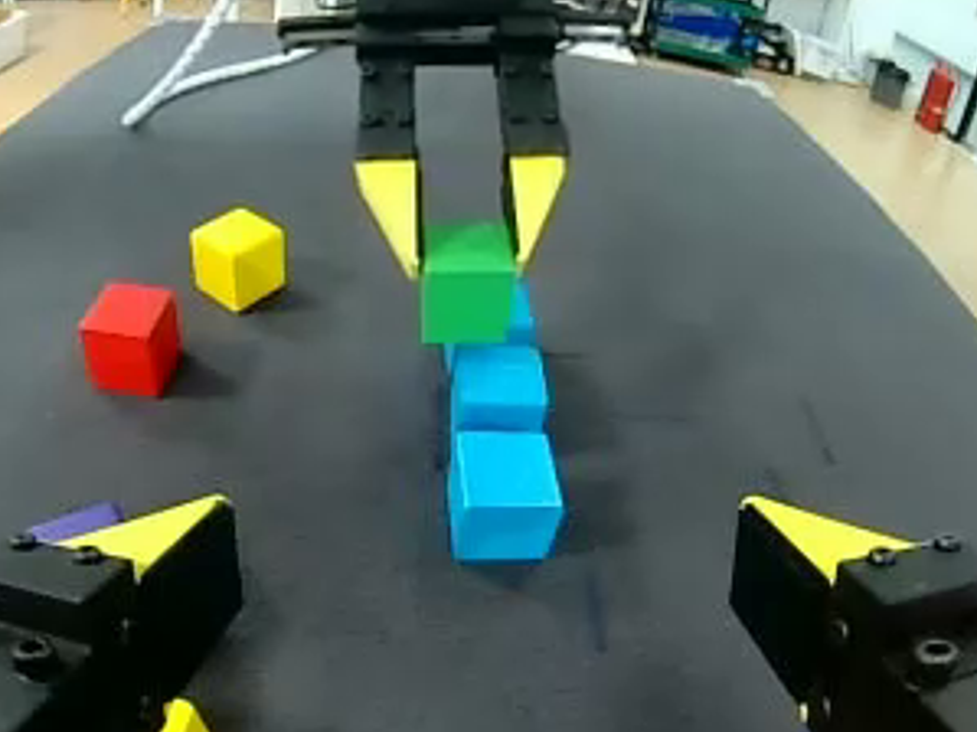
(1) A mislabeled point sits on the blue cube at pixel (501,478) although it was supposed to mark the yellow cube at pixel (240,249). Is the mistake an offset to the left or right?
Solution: right
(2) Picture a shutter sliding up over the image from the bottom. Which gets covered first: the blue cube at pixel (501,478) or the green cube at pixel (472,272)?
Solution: the blue cube
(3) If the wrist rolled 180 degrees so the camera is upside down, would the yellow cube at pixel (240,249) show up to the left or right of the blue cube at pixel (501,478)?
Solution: right
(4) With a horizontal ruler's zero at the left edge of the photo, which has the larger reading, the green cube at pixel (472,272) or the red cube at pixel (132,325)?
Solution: the green cube
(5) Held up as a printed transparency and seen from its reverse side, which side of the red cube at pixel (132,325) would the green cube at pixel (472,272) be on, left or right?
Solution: left
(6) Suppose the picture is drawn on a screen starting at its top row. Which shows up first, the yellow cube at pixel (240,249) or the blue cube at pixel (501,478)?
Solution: the yellow cube
